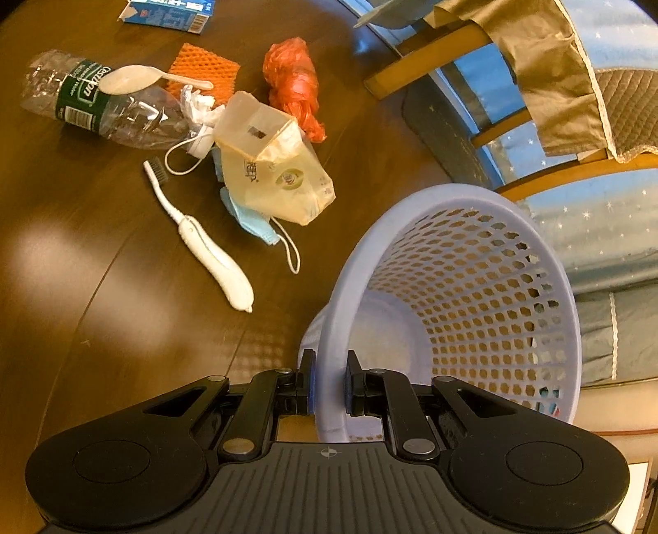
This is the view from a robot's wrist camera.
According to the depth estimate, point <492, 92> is 0.726 meters from the camera.
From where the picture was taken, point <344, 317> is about 0.132 meters away.
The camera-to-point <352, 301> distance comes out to 0.135 meters.
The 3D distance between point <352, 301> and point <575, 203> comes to 1.138 meters.
